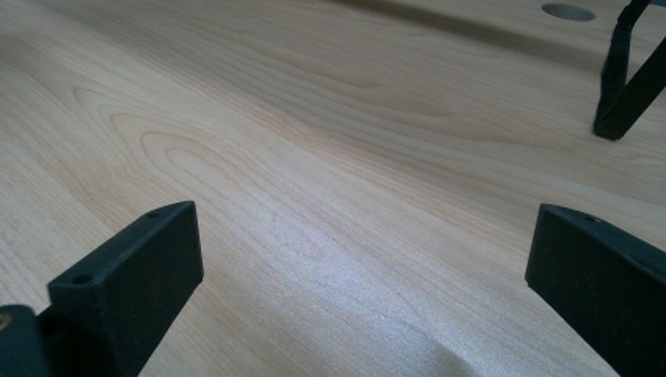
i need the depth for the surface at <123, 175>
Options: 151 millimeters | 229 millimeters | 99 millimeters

99 millimeters

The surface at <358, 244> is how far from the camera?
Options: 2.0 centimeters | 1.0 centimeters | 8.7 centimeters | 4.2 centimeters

8.7 centimeters

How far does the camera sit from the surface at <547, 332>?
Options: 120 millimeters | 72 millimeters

72 millimeters

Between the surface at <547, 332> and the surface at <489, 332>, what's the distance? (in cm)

1.3 centimeters

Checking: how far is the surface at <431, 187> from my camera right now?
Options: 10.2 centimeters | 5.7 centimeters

10.2 centimeters

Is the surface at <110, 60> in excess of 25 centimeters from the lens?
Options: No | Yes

No

